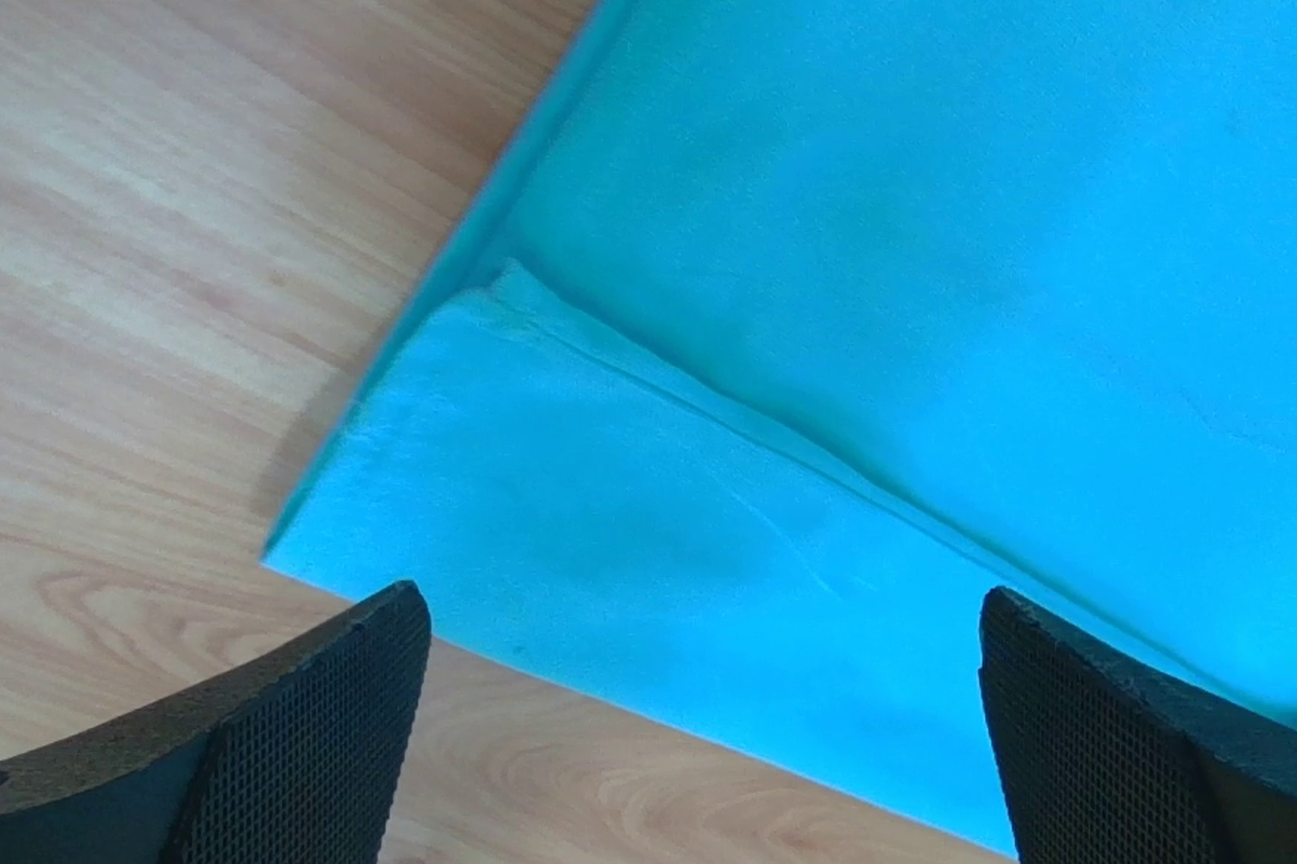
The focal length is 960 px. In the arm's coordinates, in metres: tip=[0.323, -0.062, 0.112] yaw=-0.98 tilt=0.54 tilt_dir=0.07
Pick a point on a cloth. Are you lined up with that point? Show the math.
Cloth: at (1110, 242)
Spot straight below the gripper: (588, 397)
Error right in the picture ≈ 0.146 m
Error up in the picture ≈ 0.033 m
Picture right, in the arm's axes = (cos(yaw), sin(yaw)) = (cos(-0.98), sin(-0.98)) = (0.557, -0.830)
Picture up, in the arm's axes = (-sin(yaw), cos(yaw)) = (0.830, 0.557)
Move = error right × picture right + error up × picture up = 0.146 × (0.557, -0.830) + 0.033 × (0.830, 0.557) = (0.109, -0.103) m
Target = tip + move = (0.323, -0.062) + (0.109, -0.103) = (0.432, -0.165) m
Distance to move = √(0.109² + (-0.103)²) = 0.150 m
Lined up (within 0.02 m)? 0.150 ≥ 0.02, so no
